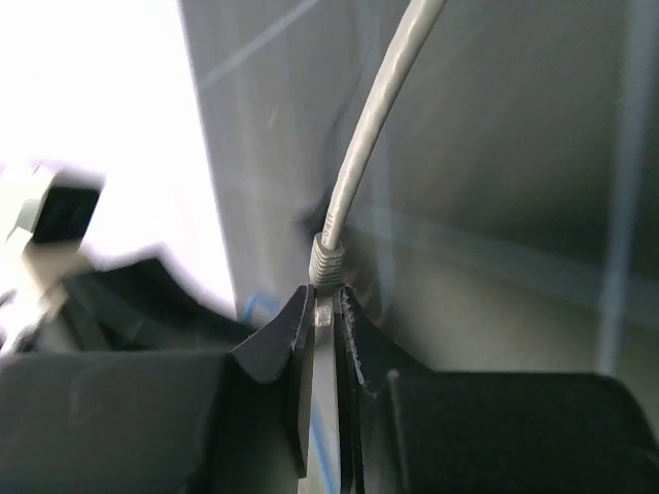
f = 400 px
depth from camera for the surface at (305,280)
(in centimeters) About 29.6 centimeters
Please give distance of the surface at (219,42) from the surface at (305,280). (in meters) About 0.229 meters
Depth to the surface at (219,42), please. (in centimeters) About 35.5 centimeters
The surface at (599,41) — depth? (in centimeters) About 8.6 centimeters
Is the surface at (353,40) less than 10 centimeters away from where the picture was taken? Nope
